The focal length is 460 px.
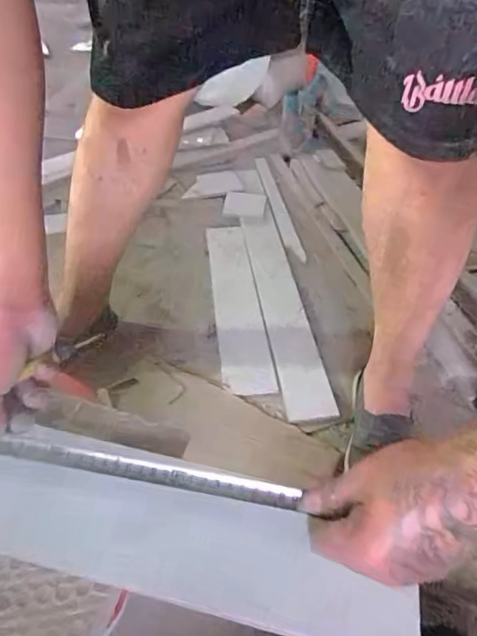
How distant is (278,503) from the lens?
0.34 metres

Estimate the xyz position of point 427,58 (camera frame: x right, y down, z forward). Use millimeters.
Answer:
(157, -216, 381)

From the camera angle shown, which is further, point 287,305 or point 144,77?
point 287,305

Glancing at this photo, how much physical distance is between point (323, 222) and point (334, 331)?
32.1cm

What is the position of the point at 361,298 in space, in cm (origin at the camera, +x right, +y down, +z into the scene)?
(25.7, -4.1, 96.0)

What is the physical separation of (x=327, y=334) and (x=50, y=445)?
0.61m

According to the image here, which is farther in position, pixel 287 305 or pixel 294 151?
pixel 294 151

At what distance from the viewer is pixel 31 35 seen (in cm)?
29.4

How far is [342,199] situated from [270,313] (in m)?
0.42

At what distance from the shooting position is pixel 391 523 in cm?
27.1

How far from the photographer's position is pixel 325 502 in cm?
31.7

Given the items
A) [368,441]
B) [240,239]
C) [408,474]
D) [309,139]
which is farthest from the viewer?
[309,139]

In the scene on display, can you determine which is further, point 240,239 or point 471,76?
point 240,239

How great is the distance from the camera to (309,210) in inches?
44.28

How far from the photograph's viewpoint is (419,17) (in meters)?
0.37

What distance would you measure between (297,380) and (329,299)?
242 millimetres

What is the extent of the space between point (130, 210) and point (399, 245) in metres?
0.38

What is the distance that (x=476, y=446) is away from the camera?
25.5cm

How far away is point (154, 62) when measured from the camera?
0.52m

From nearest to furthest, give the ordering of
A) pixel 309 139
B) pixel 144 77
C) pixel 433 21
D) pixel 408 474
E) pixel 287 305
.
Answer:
pixel 408 474 < pixel 433 21 < pixel 144 77 < pixel 287 305 < pixel 309 139

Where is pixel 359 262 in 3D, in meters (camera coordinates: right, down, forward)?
(0.267, -0.123, 1.015)

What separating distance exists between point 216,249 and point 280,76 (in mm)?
834

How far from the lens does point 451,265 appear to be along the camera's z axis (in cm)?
54.3
